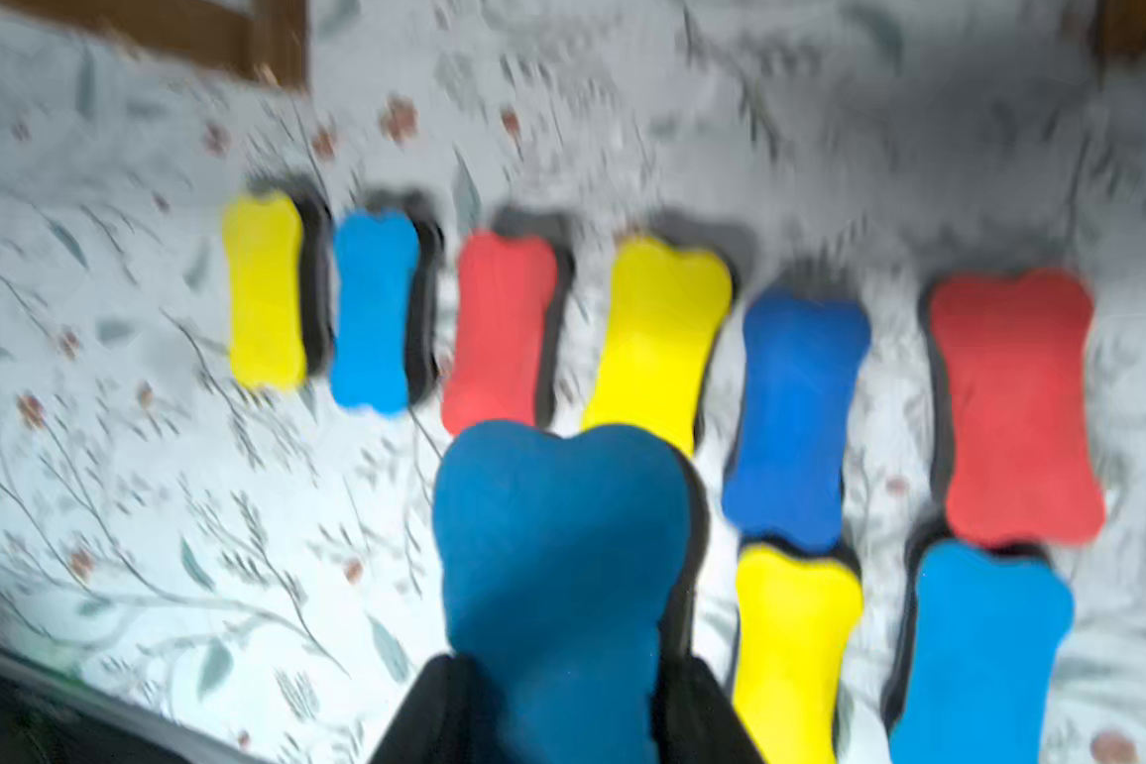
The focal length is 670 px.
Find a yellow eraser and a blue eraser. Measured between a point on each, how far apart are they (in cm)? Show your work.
Yellow eraser: at (672, 291), depth ≈ 21.2 cm
Blue eraser: at (804, 337), depth ≈ 19.6 cm
Gap in the image plane ≈ 3.9 cm
Depth gap = 21.2 − 19.6 = 1.6 cm
Total distance = √(gap in the image plane² + depth gap²) = √(3.9² + 1.6²) = 4.2 cm
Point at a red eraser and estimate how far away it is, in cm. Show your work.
Location: (1009, 329)
Opposite edges: (1009, 278), (1023, 540)
Span in the image = √((1023 − 1009)² + (540 − 278)²) = 262 px
True span ≈ 6.7 cm
Depth = focal length × true span / span in the image = 670 × 6.7 / 262 = 17.1 cm
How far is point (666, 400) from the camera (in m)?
0.21
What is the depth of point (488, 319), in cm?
23.4
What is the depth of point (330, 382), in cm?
26.0
